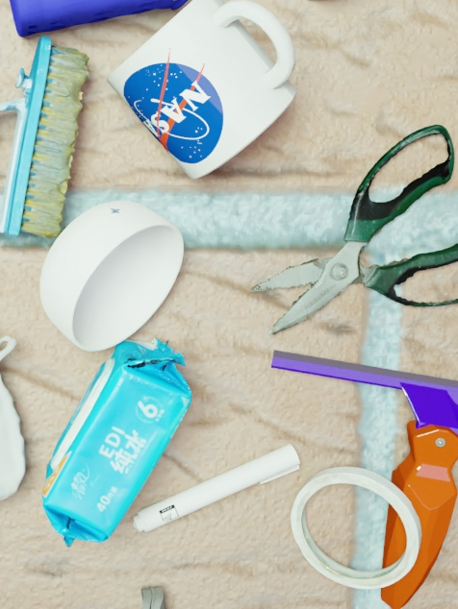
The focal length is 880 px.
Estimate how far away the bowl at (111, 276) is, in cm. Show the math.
Opposite edges: (159, 214), (62, 335)
Actual size ≈ 10.4 cm
Size in pixels = √((159 − 62)² + (335 − 214)²) = 155 px
Depth = focal length × actual size / size in pixels = 880 × 10.4 / 155 = 59.0 cm
